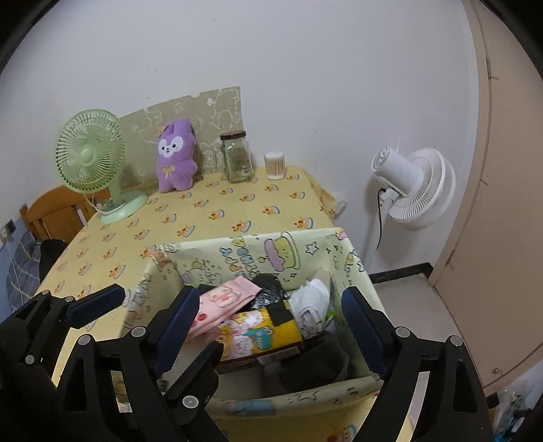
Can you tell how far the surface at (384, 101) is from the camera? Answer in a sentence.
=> By my estimate, the surface at (384, 101) is 53.2 centimeters from the camera.
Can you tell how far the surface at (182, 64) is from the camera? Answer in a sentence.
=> By my estimate, the surface at (182, 64) is 44.0 centimeters from the camera.
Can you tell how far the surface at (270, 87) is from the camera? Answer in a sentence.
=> By my estimate, the surface at (270, 87) is 51.6 centimeters from the camera.
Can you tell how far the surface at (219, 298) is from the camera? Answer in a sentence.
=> By my estimate, the surface at (219, 298) is 18.1 centimeters from the camera.
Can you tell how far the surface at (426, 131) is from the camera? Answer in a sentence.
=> By my estimate, the surface at (426, 131) is 57.7 centimeters from the camera.
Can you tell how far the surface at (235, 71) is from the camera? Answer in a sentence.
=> By my estimate, the surface at (235, 71) is 47.8 centimeters from the camera.
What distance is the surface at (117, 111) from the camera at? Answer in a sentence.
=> From where the picture was taken, the surface at (117, 111) is about 48.6 centimeters away.
